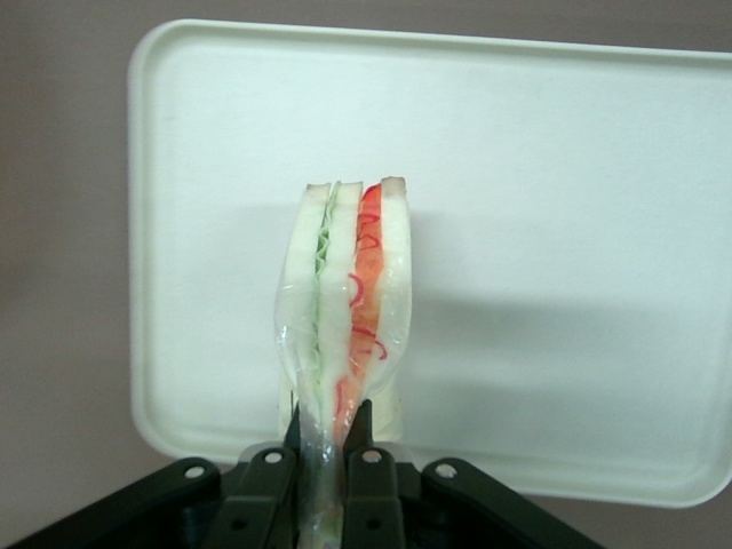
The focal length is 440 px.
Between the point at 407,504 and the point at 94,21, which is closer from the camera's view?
the point at 407,504

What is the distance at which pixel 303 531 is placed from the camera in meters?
0.120

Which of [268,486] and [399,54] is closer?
[268,486]

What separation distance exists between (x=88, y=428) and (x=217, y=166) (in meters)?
0.203

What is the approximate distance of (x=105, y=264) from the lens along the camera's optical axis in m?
0.285

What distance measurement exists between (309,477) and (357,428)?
2.0 centimetres

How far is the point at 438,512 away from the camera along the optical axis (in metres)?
0.104

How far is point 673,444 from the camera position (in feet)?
0.923

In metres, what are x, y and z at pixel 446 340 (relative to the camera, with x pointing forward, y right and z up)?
(0.279, 0.049, -0.038)

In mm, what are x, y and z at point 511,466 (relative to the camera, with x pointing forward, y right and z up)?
(289, 93, -122)

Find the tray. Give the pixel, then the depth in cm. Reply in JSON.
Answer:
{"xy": [596, 229], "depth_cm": 26.3}

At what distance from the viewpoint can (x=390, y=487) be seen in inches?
4.05

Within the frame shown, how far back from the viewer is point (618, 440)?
0.283 metres

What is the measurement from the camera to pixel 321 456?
12.8cm

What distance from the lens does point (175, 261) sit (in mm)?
280

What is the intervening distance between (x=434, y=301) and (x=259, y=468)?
0.180 meters

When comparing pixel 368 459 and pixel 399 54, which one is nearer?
pixel 368 459

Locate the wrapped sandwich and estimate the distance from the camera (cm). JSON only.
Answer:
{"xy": [349, 299], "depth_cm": 14.8}

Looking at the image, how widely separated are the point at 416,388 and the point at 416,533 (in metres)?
0.178
